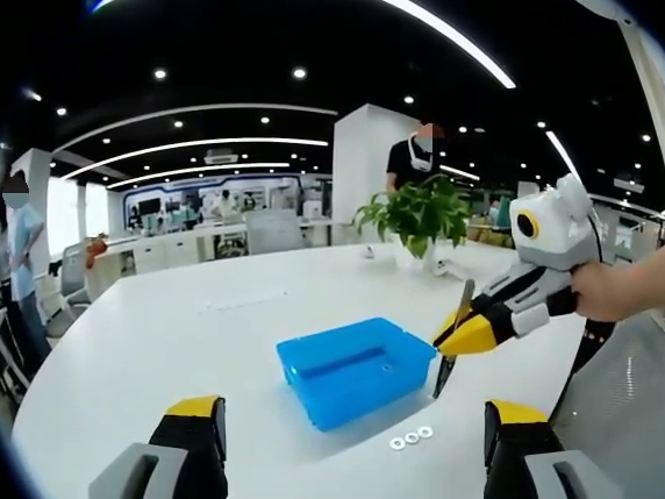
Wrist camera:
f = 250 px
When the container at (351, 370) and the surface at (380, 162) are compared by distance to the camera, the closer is the container at (351, 370).
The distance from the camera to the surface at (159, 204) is 4.27 m.
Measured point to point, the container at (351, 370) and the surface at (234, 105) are 4.09 m apart.
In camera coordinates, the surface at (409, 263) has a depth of 0.82 m.
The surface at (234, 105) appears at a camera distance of 3.16 m.
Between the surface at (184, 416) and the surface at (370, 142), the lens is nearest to the surface at (184, 416).
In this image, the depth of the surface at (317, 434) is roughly 0.20 m.
